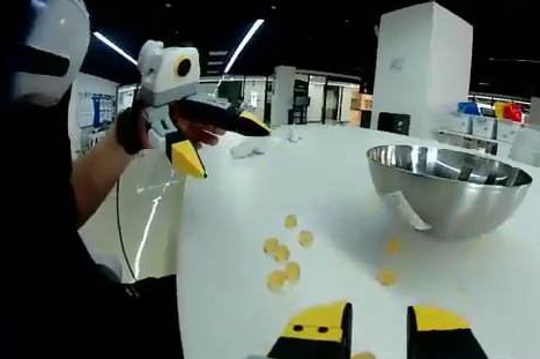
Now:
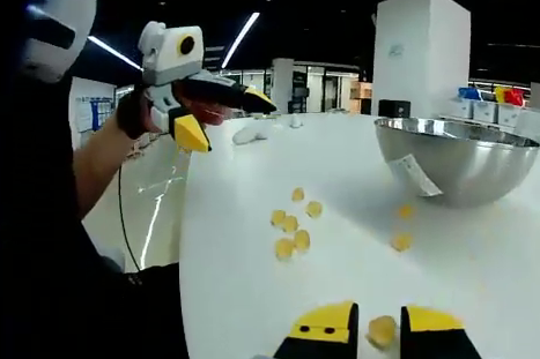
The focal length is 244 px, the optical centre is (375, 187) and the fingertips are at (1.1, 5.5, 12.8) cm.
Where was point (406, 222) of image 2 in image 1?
[394, 256]
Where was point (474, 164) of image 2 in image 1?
[464, 203]
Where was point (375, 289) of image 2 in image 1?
[361, 321]
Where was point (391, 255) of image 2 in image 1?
[378, 290]
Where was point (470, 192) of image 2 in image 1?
[459, 227]
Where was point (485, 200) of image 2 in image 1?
[475, 233]
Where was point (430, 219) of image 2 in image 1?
[420, 252]
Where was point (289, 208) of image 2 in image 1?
[282, 236]
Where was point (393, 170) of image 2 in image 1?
[384, 202]
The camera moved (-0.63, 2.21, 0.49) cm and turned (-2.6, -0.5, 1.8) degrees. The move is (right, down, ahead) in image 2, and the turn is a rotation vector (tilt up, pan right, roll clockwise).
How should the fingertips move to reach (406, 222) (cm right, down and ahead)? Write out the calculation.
In image 1: (394, 256)
Lens distortion: too large to triangulate
Depth by eye ≈ 23.7 cm
Right of the camera = (x − centre x) × depth / focal length = (406 − 375) × 23.7 / 244 = 3.0 cm
Down from the camera = (y − centre y) × depth / focal length = (222 − 187) × 23.7 / 244 = 3.4 cm
Offset = (right, down, depth) − fingertips = (3.0, 3.4, 23.7) − (1.1, 5.5, 12.8) = (1.9, -2.1, 10.9) cm
Would closing now pinch that exact spot? no
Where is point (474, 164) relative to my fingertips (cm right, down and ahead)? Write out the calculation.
In image 1: (464, 203)
Lens distortion: too large to triangulate
Depth by eye ≈ 19.4 cm
Right of the camera ≈ 8.4 cm
Down from the camera ≈ -1.9 cm
Offset = (right, down, depth) − fingertips = (8.4, -1.9, 19.4) − (1.1, 5.5, 12.8) = (7.3, -7.4, 6.6) cm
Would closing now pinch that exact spot? no
